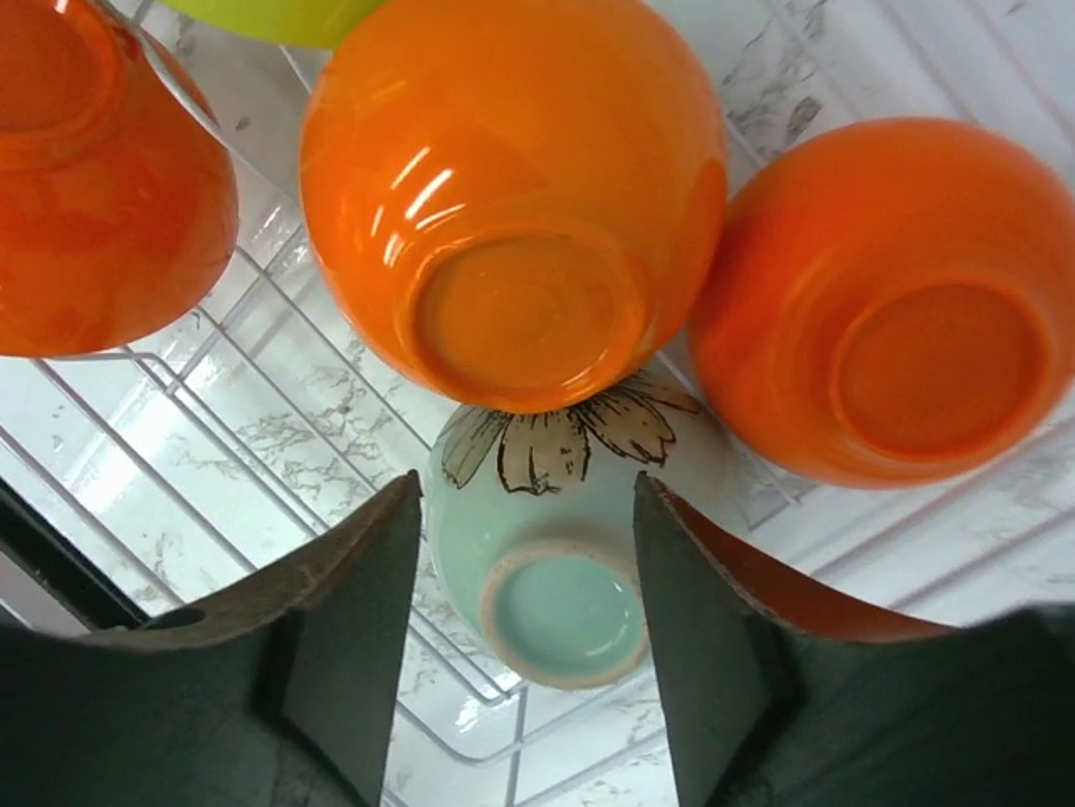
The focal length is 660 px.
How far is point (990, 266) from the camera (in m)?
0.150
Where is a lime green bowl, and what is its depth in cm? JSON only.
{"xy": [308, 24], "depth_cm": 14.6}
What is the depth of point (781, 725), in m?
0.063
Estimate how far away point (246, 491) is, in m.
0.306
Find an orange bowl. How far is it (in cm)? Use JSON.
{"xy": [882, 320], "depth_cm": 15.5}
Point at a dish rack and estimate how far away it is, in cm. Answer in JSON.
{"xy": [192, 453], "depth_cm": 30.5}
